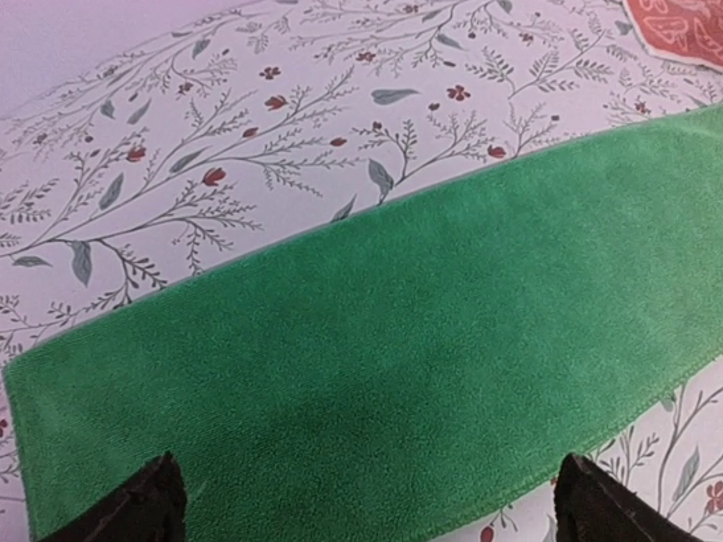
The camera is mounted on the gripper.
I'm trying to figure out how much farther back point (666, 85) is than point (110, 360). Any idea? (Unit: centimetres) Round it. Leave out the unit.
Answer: 9
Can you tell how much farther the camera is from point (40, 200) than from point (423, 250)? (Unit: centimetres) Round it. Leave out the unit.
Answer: 5
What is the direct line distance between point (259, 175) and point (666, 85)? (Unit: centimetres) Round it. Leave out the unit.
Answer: 33
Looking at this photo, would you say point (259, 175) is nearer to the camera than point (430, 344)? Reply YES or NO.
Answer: NO.
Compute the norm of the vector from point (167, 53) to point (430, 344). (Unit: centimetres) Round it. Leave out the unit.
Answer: 35
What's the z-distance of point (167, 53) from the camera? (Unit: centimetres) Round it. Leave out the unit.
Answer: 35
